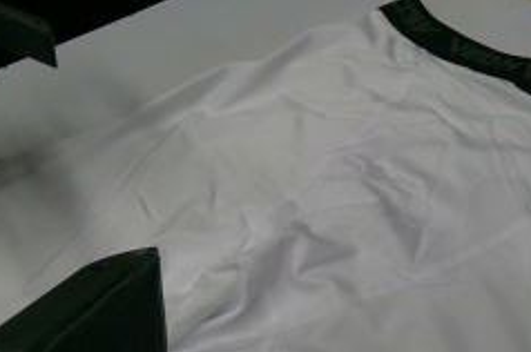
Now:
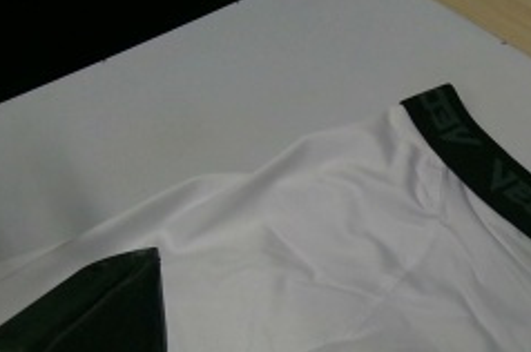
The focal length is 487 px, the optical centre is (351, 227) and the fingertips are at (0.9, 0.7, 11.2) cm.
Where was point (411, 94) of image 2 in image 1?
[386, 2]
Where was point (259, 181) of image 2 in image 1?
[274, 65]
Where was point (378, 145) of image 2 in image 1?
[363, 34]
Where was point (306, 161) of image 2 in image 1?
[310, 49]
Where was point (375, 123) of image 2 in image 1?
[360, 20]
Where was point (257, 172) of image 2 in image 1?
[270, 59]
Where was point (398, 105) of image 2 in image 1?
[376, 10]
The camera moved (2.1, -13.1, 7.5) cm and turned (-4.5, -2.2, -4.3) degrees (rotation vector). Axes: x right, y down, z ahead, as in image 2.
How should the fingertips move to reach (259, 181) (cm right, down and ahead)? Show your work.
Match in image 1: (274, 65)
Lens distortion: small
Without the rotation = (274, 65) rotated by (4.5, 2.2, 4.3) degrees = (305, 17)
Disparity in y = 17 - 181 = -164 px
Pixels from centre = 17 - 227 = -210 px
Depth = (focal length * move down - pixels from centre * move ahead) / disparity = (487 * (-13.1) - (-210) * 7.5) / (-164) = (-6379.7 - (-1575)) / (-164) = -4804.7 / (-164) = 29.3 cm
Right of the camera = (x - centre x) * depth / focal length = (259 - 351) * 29.3 / 487 = -5.5 cm
Down from the camera = (y - centre y) * depth / focal length = (181 - 227) * 29.3 / 487 = -2.8 cm
From the fingertips = (right, down, depth) - fingertips = (-5.5, -2.8, 29.3) - (0.9, 0.7, 11.2) = (-6.4, -3.5, 18.1) cm
Would closing now pinch that exact spot? no
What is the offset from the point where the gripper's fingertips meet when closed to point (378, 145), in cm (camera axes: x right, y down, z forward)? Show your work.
Match in image 1: (363, 34)
Lens distortion: small
Without the rotation = (363, 34) rotated by (4.5, 2.2, 4.3) degrees = (399, -10)
Disparity in y = -10 - 145 = -155 px
Pixels from centre = -10 - 227 = -237 px
Depth = (focal length * move down - pixels from centre * move ahead) / disparity = (487 * (-13.1) - (-237) * 7.5) / (-155) = (-6379.7 - (-1777.5)) / (-155) = -4602.2 / (-155) = 29.7 cm
Right of the camera = (x - centre x) * depth / focal length = (378 - 351) * 29.7 / 487 = 1.6 cm
Down from the camera = (y - centre y) * depth / focal length = (145 - 227) * 29.7 / 487 = -5.0 cm
From the fingertips = (right, down, depth) - fingertips = (1.6, -5.0, 29.7) - (0.9, 0.7, 11.2) = (0.7, -5.7, 18.5) cm
Would closing now pinch that exact spot? no
